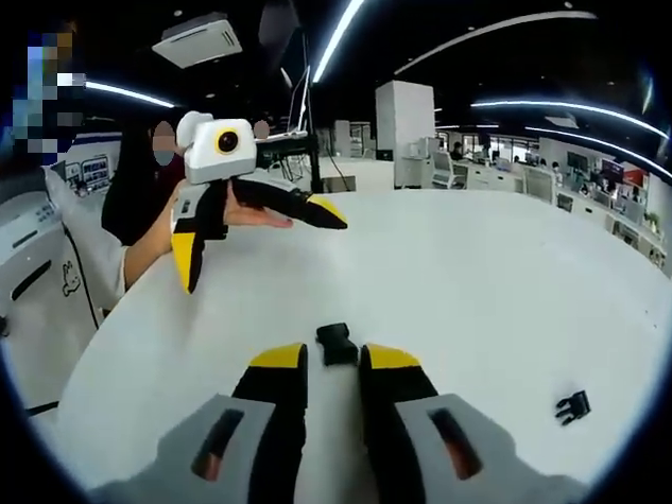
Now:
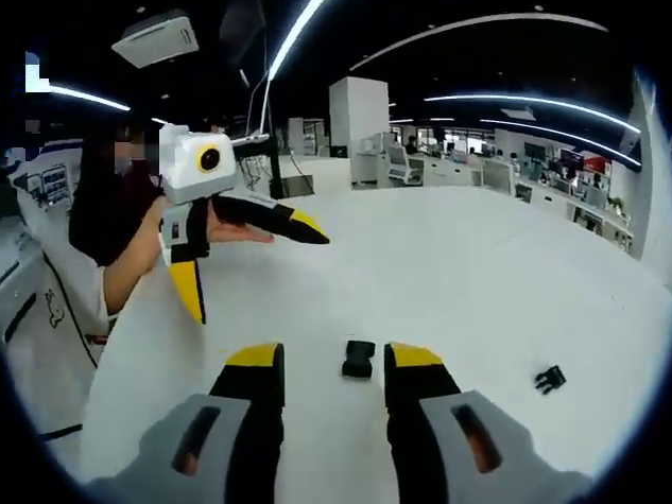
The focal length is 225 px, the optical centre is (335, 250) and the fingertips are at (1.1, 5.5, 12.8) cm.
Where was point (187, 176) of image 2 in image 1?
[204, 157]
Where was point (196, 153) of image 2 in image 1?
[214, 135]
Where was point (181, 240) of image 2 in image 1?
[188, 214]
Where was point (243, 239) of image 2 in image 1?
[261, 223]
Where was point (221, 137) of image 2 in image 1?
[241, 122]
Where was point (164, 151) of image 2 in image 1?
[184, 133]
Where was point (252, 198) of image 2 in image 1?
[270, 182]
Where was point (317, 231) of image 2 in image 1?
[335, 215]
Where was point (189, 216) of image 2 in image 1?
[203, 196]
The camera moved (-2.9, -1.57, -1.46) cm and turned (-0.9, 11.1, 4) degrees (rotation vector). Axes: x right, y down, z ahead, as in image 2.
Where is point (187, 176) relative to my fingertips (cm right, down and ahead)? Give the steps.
Match in image 1: (204, 157)
Lens distortion: noticeable, but triangulation still works here
Without the rotation = (204, 157) rotated by (0.9, -11.1, -4) degrees = (128, 151)
Disparity in x = 128 − 187 = -59 px
Pixels from centre = 128 − 335 = -207 px
Depth = (focal length × move right − pixels from centre × move ahead) ÷ disparity = (225 × (-2.9) − (-207) × (-1.46)) ÷ (-59) = (-652.5 − 302.22) ÷ (-59) = -954.72 ÷ (-59) = 16.2 cm
Right of the camera ≈ -13.4 cm
Down from the camera ≈ -6.6 cm
From the fingertips = (right, down, depth) − fingertips = (-13.4, -6.6, 16.2) − (1.1, 5.5, 12.8) = (-14.5, -12.1, 3.4) cm
Is that point where the fingertips would close? no
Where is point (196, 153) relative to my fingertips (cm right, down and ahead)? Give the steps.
Match in image 1: (214, 135)
Lens distortion: noticeable, but triangulation still works here
Without the rotation = (214, 135) rotated by (0.9, -11.1, -4) degrees = (139, 125)
Disparity in x = 139 − 196 = -57 px
Pixels from centre = 139 − 335 = -196 px
Depth = (focal length × move right − pixels from centre × move ahead) ÷ disparity = (225 × (-2.9) − (-196) × (-1.46)) ÷ (-57) = (-652.5 − 286.16) ÷ (-57) = -938.66 ÷ (-57) = 16.5 cm
Right of the camera ≈ -12.9 cm
Down from the camera ≈ -9.0 cm
From the fingertips = (right, down, depth) − fingertips = (-12.9, -9.0, 16.5) − (1.1, 5.5, 12.8) = (-14.0, -14.5, 3.7) cm
Is that point where the fingertips would close? no
